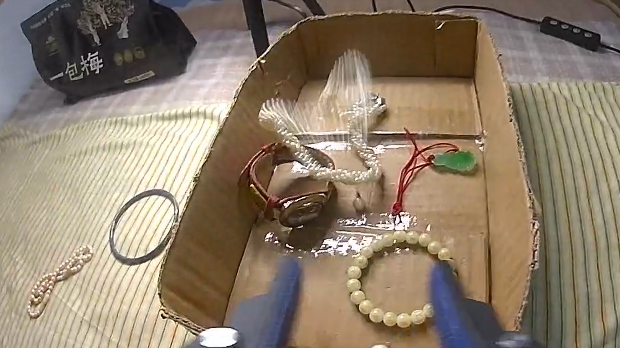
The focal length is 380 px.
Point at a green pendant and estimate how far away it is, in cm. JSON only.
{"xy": [455, 159], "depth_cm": 26.0}
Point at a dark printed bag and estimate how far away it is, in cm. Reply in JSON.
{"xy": [104, 37], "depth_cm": 37.1}
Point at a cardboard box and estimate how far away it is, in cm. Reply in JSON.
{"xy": [435, 65], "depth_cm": 32.0}
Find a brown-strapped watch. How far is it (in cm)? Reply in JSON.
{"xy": [296, 210], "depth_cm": 22.7}
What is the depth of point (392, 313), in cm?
19.3
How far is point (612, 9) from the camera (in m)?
0.405
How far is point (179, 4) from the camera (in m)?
0.608
